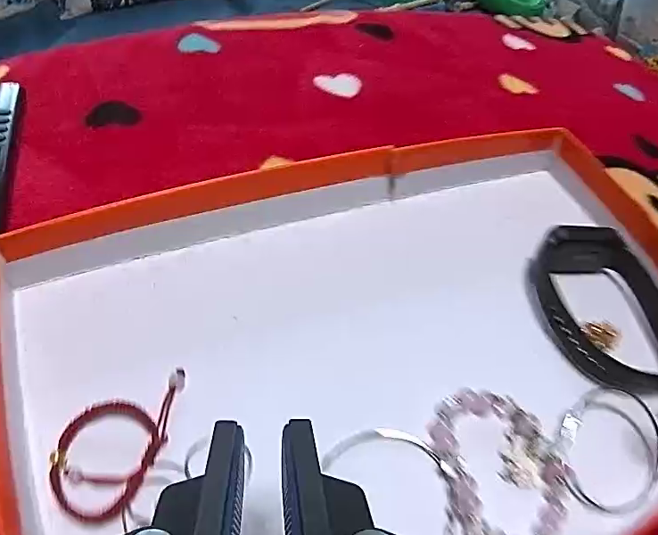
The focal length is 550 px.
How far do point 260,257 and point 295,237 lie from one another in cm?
2.0

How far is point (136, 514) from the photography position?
15.4 cm

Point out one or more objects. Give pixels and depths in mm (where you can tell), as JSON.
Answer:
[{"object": "red cord bracelet", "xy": [94, 467]}, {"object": "orange-rimmed white tray", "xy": [175, 209], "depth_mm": 220}, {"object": "red monkey-print blanket", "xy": [264, 102], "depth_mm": 321}, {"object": "pink bead bracelet", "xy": [505, 476]}, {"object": "black band", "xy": [612, 316]}]

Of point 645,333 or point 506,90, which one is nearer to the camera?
point 645,333

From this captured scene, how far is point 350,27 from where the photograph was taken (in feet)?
1.382

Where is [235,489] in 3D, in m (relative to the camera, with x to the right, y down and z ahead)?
(-0.017, 0.041, 0.095)

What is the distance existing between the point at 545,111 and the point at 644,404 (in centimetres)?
24.3

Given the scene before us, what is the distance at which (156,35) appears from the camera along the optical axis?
377mm

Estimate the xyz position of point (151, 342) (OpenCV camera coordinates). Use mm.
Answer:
(-67, 28, 199)

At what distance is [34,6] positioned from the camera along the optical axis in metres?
1.203

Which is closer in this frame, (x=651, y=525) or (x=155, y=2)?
(x=651, y=525)

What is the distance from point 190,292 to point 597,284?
19.3cm

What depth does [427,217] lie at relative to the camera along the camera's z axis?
0.869 ft

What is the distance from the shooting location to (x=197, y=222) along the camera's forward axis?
0.228 metres

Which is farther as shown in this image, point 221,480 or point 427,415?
point 427,415

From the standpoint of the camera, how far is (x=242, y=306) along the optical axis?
0.709 ft

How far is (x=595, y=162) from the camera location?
273 millimetres

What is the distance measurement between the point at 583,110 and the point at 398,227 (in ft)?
0.803
